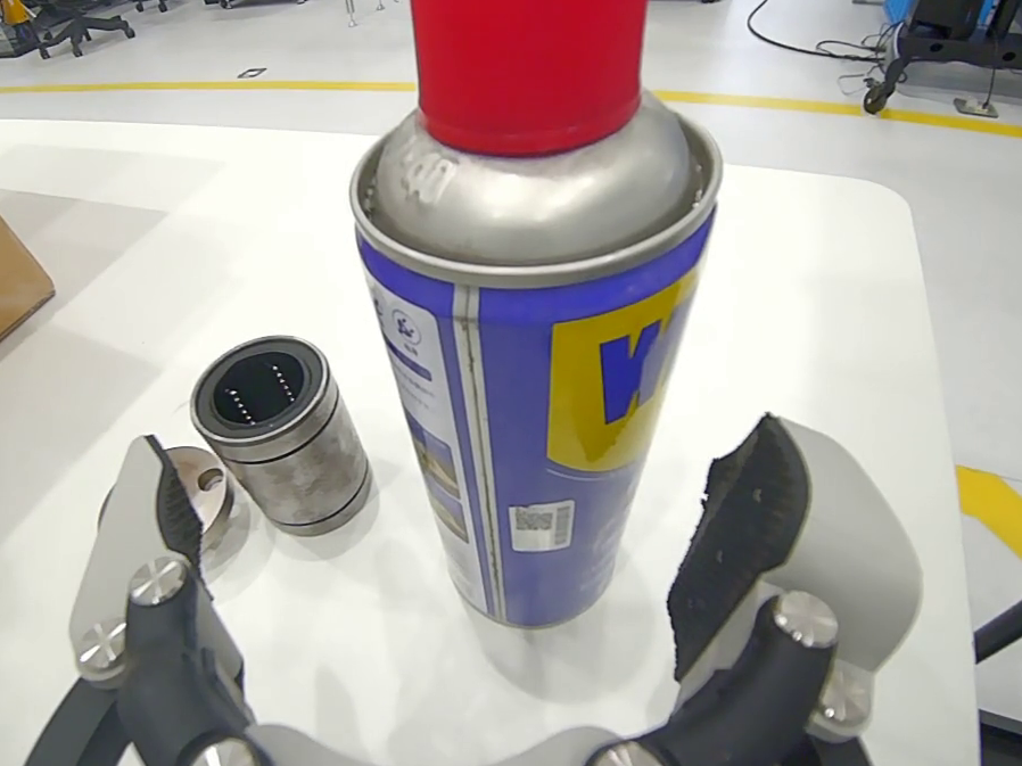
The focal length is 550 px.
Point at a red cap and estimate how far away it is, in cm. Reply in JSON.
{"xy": [526, 13], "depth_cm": 6.5}
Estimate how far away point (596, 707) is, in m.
0.177
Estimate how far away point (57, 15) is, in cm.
370.3
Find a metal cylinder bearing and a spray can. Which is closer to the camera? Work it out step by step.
Metal cylinder bearing: at (281, 443), depth ≈ 18.3 cm
Spray can: at (540, 331), depth ≈ 8.2 cm
Comparison: 8.2 < 18.3
Closer to the camera: spray can
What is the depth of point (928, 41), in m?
1.496
